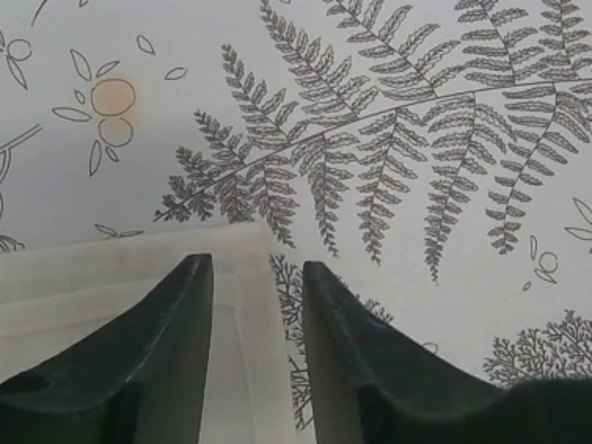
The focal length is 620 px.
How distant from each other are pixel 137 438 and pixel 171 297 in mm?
51

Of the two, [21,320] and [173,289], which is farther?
[21,320]

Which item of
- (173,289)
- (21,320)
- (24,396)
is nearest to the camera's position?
(24,396)

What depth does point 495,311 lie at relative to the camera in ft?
0.61

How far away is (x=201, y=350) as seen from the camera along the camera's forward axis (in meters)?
0.13

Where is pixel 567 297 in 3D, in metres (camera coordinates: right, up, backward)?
(0.081, -0.022, -0.189)

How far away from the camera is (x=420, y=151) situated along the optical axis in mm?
184

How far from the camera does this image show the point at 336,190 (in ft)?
0.59

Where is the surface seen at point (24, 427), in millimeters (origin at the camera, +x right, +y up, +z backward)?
(-18, -14, -41)

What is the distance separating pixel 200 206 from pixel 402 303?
0.07 m

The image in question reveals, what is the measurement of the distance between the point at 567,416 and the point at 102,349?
0.230 ft

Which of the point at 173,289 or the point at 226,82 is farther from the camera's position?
the point at 226,82

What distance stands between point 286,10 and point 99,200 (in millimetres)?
78

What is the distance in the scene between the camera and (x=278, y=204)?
7.06 inches

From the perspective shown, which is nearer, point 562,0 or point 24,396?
point 24,396

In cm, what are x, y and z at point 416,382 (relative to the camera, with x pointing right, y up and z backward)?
(1.5, -2.0, -7.8)

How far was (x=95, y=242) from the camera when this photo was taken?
174 millimetres

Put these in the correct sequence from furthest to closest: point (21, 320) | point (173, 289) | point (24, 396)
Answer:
1. point (21, 320)
2. point (173, 289)
3. point (24, 396)

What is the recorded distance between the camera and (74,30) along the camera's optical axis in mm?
173

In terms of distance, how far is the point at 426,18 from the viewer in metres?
0.18

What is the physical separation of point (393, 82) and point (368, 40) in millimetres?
15

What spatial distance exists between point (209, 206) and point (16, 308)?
0.06 meters

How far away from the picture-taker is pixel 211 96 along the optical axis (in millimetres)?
177
